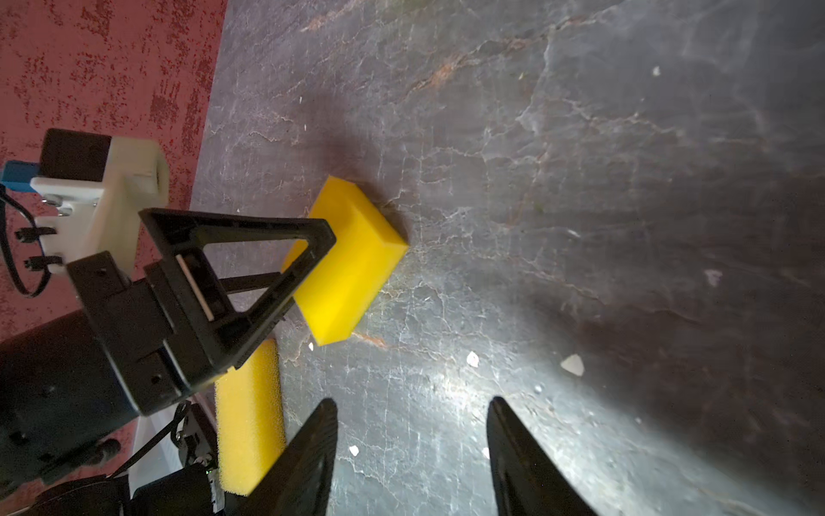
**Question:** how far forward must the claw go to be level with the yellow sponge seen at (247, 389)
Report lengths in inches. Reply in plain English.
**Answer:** The yellow sponge seen at (247, 389) lies ahead of the gripper tips, along the gripper axis, by 4 inches.

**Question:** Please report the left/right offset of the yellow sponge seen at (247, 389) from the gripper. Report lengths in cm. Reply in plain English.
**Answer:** Lining my fingers up with the yellow sponge seen at (247, 389) takes a sideways move of 14 centimetres left.

